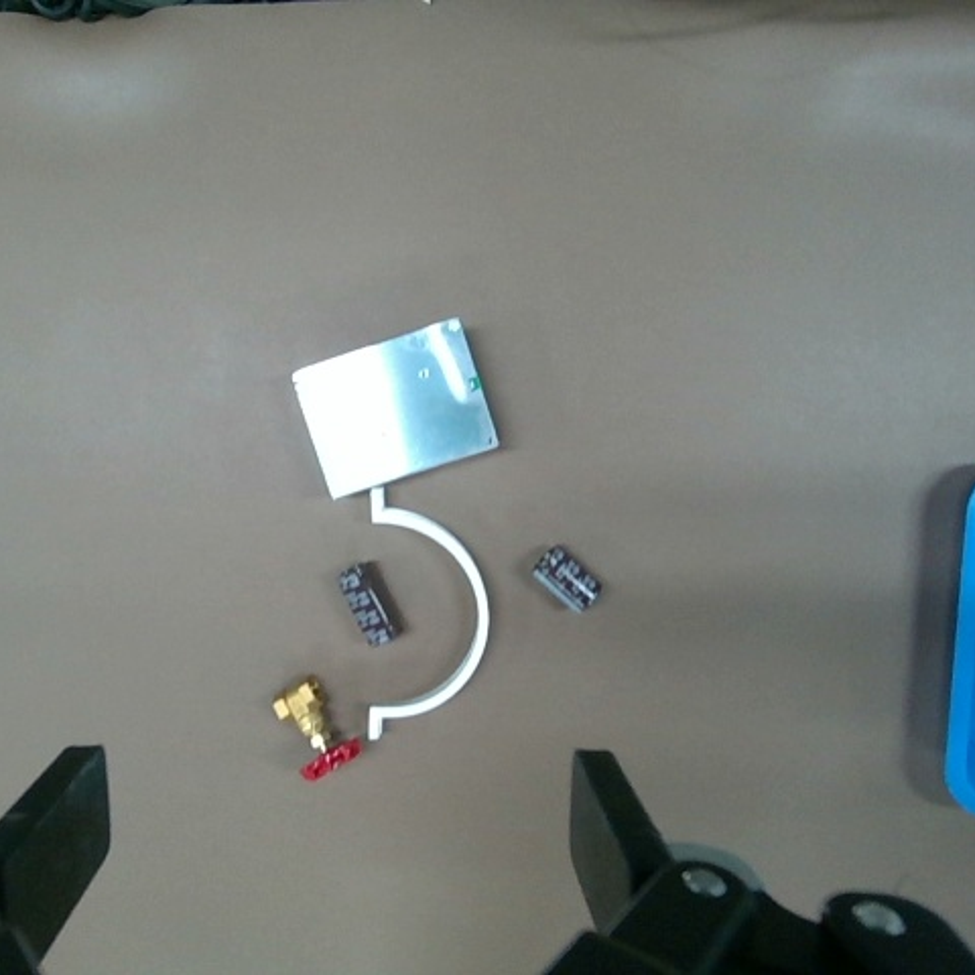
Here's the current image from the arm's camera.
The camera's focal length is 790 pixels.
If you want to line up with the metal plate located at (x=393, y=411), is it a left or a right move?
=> right
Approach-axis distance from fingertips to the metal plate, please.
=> 427mm
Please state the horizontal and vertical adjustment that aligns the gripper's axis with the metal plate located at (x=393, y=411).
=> 13mm right; 88mm up
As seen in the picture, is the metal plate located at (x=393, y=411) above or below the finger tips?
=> above
